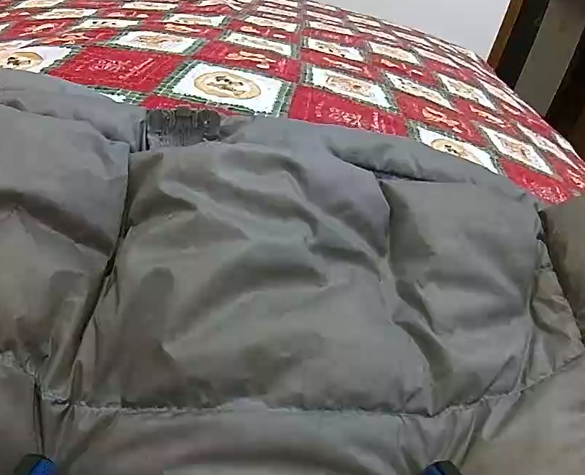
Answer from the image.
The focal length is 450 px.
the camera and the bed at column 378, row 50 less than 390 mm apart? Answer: no
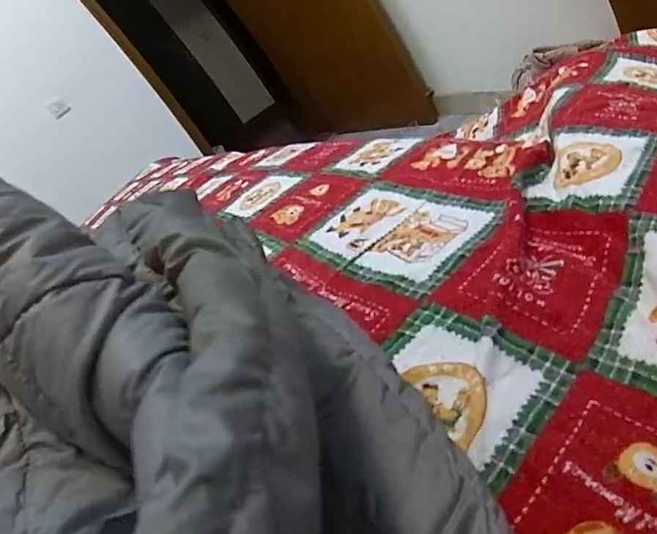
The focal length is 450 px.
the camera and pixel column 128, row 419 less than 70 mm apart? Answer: no
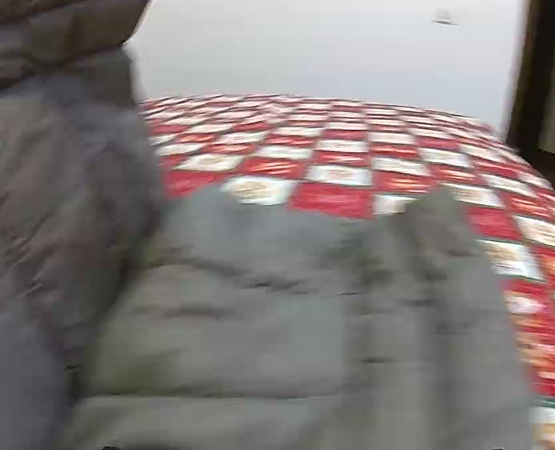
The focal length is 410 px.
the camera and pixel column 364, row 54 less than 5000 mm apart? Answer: yes
